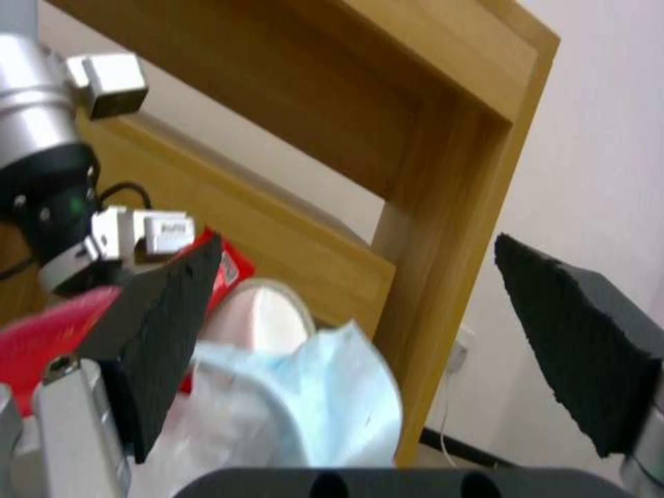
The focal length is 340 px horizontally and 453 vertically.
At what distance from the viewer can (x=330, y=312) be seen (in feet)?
1.520

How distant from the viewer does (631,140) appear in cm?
124.9

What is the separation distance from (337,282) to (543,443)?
1.489m

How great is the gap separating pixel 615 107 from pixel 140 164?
153.0 centimetres

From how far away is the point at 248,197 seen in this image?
41.6cm

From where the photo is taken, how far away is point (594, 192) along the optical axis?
126.7 centimetres

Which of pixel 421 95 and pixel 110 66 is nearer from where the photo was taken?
pixel 110 66

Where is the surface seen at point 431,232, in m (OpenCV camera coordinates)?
(0.164, -0.020, 0.564)

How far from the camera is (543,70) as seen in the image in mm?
434

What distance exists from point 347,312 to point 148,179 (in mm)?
279

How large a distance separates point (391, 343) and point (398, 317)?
0.036 metres

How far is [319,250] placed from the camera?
0.447 m

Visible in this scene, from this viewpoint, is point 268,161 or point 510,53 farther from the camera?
point 268,161

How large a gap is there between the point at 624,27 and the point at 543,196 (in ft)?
1.638

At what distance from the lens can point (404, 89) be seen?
72.3cm

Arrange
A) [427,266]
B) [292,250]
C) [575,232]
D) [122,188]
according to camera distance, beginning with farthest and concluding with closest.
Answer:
[575,232] > [427,266] > [292,250] > [122,188]

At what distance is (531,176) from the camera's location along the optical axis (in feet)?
3.975

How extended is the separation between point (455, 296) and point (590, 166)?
3.749 feet

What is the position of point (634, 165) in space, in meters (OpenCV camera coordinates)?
(1.149, -0.236, 1.271)

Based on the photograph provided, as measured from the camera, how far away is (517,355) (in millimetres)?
1328

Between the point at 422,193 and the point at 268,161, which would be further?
the point at 268,161

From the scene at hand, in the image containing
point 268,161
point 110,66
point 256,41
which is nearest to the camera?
point 110,66

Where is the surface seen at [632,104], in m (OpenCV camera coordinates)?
(1.097, -0.395, 1.223)
